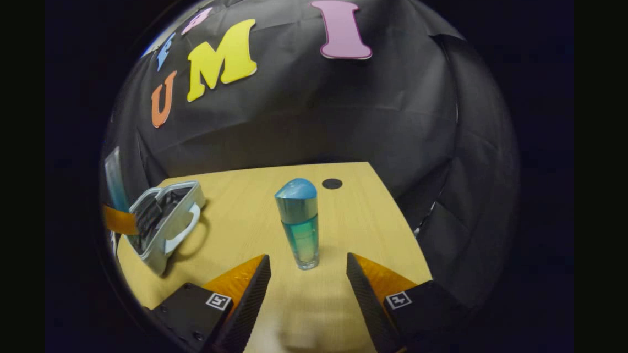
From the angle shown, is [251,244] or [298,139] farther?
[298,139]

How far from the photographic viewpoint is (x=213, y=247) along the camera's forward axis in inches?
11.84

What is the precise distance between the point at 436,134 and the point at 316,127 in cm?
48.3

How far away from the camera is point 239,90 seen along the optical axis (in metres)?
0.56

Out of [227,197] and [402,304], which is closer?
[402,304]

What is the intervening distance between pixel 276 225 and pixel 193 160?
2.026ft

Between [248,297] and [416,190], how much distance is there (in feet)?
2.73

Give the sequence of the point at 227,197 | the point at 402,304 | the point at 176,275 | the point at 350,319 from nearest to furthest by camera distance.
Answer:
the point at 402,304 → the point at 350,319 → the point at 176,275 → the point at 227,197

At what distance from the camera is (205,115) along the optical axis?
1.970ft

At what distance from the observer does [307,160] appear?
0.69m

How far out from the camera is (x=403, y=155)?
26.02 inches

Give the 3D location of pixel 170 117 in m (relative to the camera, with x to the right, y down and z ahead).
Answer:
(-0.624, -0.327, 0.577)

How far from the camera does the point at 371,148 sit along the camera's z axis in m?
0.65

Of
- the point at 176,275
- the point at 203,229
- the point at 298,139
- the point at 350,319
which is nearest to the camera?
the point at 350,319

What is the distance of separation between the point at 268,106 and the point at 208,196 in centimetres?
40.6

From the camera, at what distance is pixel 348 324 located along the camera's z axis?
15.1 centimetres

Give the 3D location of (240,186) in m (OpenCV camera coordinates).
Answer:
(-0.236, 0.030, 0.552)

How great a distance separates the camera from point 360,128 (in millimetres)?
621

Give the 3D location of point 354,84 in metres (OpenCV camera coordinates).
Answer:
(0.142, -0.367, 0.545)

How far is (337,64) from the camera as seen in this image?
50.7 cm

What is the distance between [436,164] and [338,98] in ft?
1.68

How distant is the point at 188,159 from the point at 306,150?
21.81 inches

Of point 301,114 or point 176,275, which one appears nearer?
point 176,275
